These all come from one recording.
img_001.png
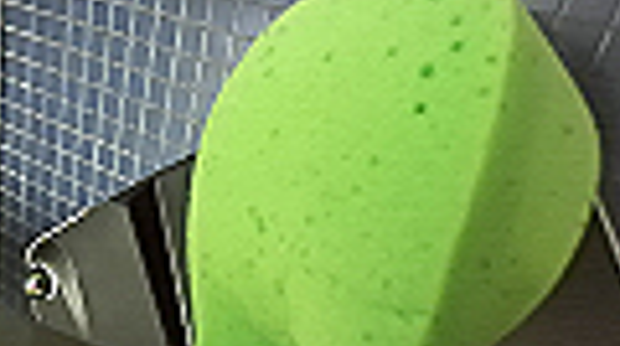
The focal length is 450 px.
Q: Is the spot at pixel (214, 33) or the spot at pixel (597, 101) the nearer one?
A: spot at pixel (597, 101)
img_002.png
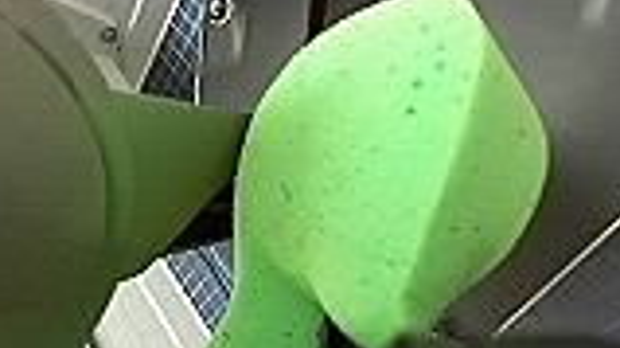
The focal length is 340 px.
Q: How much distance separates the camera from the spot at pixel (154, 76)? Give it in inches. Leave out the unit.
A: 44.5
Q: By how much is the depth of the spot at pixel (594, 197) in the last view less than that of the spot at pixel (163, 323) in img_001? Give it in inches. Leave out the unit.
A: 5.5
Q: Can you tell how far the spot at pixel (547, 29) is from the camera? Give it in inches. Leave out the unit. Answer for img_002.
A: 13.9
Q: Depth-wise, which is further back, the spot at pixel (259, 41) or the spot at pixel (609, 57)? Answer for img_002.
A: spot at pixel (259, 41)
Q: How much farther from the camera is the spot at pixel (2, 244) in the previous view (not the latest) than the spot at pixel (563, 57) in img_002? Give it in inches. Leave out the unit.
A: 27.6
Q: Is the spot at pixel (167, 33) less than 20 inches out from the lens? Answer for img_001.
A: no
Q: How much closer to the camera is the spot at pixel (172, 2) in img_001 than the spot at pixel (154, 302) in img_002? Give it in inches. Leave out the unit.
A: 12.4
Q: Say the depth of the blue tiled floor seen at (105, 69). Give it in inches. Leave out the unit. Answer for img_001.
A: 32.4
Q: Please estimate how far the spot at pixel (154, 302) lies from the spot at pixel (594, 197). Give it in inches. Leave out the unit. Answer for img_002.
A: 44.2
